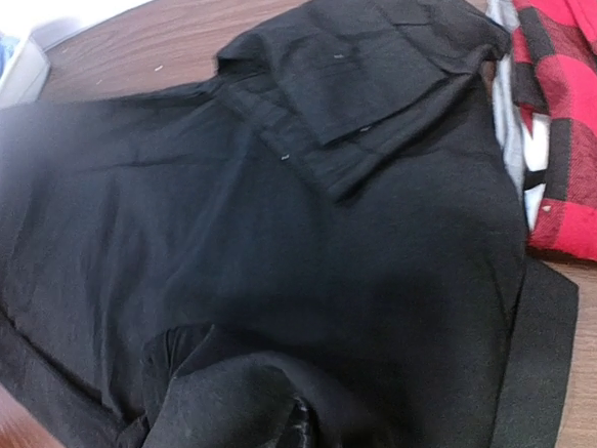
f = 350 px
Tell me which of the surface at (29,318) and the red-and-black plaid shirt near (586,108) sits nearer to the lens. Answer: The red-and-black plaid shirt near (586,108), I think.
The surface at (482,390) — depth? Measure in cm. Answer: Roughly 13.5 cm.
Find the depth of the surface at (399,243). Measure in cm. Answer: It's roughly 17.1 cm from the lens.
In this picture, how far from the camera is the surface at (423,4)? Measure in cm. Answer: The surface at (423,4) sits about 19.6 cm away.
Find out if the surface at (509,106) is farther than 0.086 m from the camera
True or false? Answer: true
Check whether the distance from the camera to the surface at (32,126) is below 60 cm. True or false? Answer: true
